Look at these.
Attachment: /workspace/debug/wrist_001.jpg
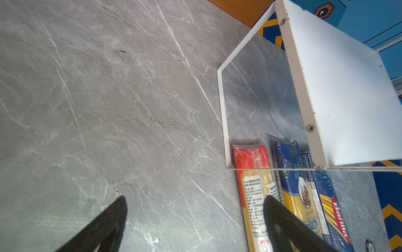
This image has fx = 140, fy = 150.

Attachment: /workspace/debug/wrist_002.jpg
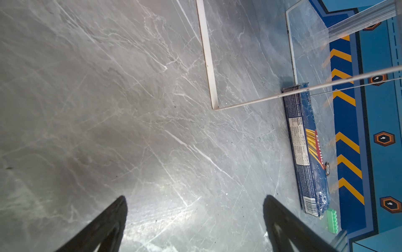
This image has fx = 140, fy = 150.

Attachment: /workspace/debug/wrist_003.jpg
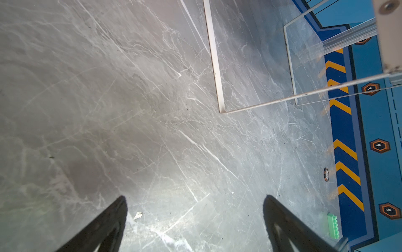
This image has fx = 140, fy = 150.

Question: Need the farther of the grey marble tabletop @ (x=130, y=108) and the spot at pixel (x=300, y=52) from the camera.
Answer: the spot at pixel (x=300, y=52)

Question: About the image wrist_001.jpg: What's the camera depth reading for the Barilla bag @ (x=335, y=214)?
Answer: approx. 30.3 cm

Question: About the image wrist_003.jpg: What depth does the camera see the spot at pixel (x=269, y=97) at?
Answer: approx. 30.6 cm

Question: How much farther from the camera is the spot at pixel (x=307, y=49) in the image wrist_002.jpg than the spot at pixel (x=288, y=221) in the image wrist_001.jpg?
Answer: 34.9 cm

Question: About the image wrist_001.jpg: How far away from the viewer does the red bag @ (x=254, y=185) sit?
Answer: approx. 25.4 cm

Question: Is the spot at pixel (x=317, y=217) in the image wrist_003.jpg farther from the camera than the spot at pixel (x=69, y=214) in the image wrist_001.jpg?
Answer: yes

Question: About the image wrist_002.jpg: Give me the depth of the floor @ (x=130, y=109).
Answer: approx. 13.9 cm

